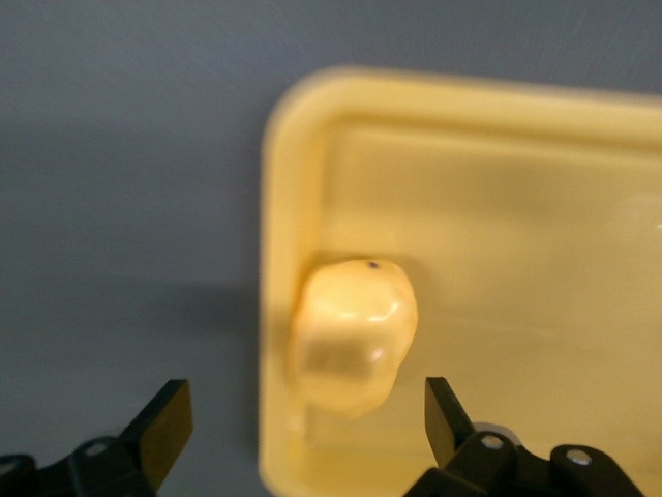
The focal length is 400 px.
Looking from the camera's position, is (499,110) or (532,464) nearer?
(532,464)

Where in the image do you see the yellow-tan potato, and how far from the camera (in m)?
[356,334], 0.193 m

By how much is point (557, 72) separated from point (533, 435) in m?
0.230

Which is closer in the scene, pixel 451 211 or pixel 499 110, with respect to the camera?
pixel 499 110

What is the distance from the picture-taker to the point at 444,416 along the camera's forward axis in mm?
124

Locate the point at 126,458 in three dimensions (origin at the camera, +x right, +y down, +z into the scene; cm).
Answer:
(-5.3, 5.2, 10.1)

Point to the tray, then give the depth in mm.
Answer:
(517, 208), 215 mm

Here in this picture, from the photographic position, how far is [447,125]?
0.189 meters

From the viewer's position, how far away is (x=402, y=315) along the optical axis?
19.4 centimetres

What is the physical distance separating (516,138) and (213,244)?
17.3cm

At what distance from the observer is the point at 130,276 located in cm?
24.1

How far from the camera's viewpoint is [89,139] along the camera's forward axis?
8.28 inches

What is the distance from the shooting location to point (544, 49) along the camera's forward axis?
0.190 m

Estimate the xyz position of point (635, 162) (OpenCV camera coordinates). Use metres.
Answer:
(0.155, -0.047, 0.204)

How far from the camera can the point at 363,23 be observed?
0.187 metres

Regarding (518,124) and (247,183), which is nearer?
(518,124)

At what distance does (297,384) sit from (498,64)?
0.188m

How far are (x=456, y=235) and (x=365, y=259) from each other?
52mm

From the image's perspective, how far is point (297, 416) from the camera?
0.843 ft
